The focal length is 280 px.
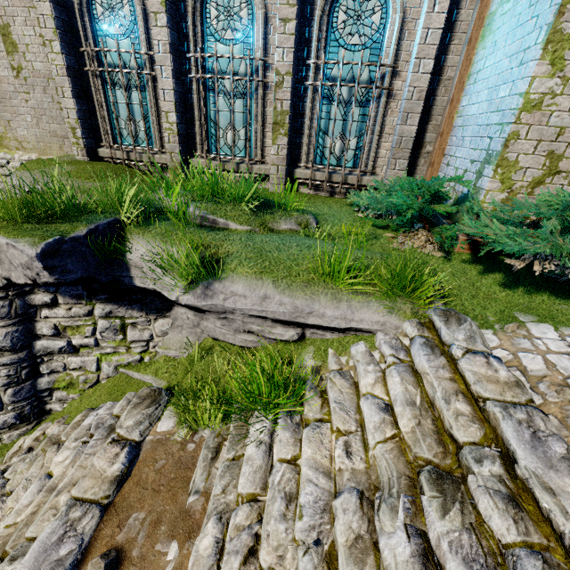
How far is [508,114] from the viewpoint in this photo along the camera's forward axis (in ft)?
14.2

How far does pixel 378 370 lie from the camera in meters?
3.63

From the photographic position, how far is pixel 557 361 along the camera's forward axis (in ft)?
9.72

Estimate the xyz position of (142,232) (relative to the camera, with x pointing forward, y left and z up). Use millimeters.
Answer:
(4754, 2384, 884)

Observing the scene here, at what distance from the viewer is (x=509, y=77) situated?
445 cm

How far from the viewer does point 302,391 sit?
3.63 m

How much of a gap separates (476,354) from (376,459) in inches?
62.5

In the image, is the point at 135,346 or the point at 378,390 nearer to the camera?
the point at 378,390

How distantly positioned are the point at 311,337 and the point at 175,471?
8.20 ft

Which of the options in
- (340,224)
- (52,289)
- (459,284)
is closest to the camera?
(459,284)

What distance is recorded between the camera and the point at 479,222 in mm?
4039

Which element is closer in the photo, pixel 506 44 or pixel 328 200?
pixel 506 44

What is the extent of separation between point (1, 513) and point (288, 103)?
896cm

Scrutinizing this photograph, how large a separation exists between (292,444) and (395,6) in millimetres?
8480

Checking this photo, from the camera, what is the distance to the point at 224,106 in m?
7.59

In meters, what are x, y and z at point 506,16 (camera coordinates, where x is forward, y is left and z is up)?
(4.87, -3.78, 4.59)

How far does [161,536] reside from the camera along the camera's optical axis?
2.98 metres

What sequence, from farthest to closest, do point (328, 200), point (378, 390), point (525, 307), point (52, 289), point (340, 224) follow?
point (328, 200)
point (340, 224)
point (52, 289)
point (525, 307)
point (378, 390)

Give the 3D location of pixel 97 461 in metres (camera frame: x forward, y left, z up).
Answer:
(3.65, 2.40, -2.27)

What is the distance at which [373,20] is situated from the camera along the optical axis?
6242mm

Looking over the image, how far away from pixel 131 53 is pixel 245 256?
723 centimetres

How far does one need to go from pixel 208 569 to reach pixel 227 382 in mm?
2306
